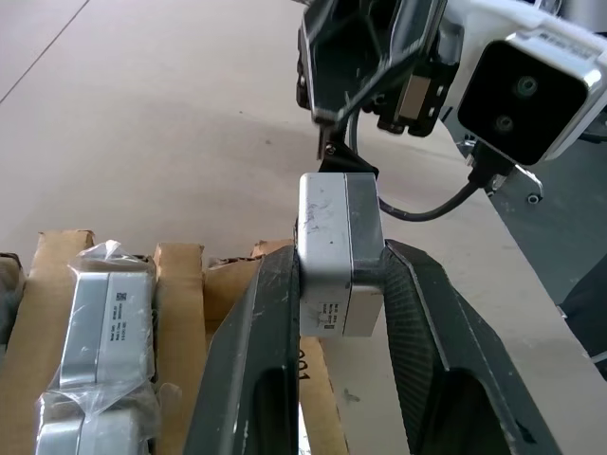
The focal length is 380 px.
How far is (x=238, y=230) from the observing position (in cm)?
22.4

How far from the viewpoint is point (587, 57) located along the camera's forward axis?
0.417 ft

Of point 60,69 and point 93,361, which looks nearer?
point 93,361

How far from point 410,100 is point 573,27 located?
67mm

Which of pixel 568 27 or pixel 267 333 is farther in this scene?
pixel 568 27

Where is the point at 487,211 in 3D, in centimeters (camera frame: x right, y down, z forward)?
(15.6, -1.6, 31.5)

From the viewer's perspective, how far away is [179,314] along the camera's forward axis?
139 millimetres

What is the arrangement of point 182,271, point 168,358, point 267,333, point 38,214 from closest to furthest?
point 267,333
point 168,358
point 182,271
point 38,214

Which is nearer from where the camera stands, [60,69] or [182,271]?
[182,271]

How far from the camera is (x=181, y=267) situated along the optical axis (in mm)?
154

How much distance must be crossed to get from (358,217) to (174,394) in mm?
81

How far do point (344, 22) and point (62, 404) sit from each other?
13.5cm

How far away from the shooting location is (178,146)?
258mm

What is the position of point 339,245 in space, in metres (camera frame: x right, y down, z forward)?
(0.009, 0.004, 0.093)

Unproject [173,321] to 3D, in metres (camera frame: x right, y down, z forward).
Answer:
(-0.047, 0.033, 0.136)

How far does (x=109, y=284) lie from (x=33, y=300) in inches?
0.98

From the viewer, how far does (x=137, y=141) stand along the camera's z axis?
249 millimetres

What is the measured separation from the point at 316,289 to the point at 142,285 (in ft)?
0.221

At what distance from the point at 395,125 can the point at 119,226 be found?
0.152 m

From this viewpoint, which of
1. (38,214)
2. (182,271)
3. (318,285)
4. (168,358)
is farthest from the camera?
(38,214)

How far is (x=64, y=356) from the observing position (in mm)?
108

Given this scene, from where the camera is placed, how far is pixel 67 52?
28.5 cm

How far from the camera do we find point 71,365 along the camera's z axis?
0.107 metres
